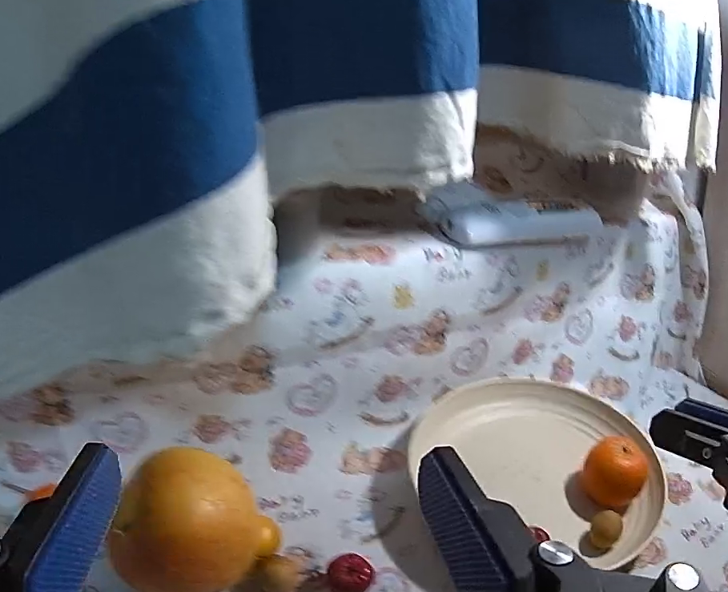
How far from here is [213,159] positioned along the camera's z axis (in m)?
0.151

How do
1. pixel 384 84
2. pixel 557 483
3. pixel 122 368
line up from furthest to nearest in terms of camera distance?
pixel 557 483 > pixel 122 368 > pixel 384 84

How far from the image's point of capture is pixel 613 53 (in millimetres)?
277

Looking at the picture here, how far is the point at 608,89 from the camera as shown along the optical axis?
290 mm

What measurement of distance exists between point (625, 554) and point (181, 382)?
0.307 metres

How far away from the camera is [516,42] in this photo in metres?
0.330

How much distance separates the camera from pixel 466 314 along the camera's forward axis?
36.6cm

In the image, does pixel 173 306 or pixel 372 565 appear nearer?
pixel 173 306

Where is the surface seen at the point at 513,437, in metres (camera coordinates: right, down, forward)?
(0.121, 0.108, 0.365)

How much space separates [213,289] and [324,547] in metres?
0.200

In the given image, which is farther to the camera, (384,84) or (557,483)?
(557,483)

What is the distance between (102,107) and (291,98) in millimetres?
110

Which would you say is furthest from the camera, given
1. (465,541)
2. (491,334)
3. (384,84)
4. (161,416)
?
(491,334)

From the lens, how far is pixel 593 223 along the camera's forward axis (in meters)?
0.374

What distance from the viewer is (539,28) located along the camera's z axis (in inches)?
11.94

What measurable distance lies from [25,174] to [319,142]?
0.144 metres

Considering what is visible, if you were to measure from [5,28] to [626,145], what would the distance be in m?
0.367

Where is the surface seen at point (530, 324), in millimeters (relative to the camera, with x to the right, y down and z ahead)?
(145, 23, 409)

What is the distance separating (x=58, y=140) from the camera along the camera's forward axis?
0.151 meters

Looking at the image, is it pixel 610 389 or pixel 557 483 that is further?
pixel 610 389

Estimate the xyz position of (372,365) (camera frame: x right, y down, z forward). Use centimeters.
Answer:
(0.7, 4.9, 34.8)

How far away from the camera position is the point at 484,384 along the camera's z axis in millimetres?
397

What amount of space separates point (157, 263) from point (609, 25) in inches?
12.51
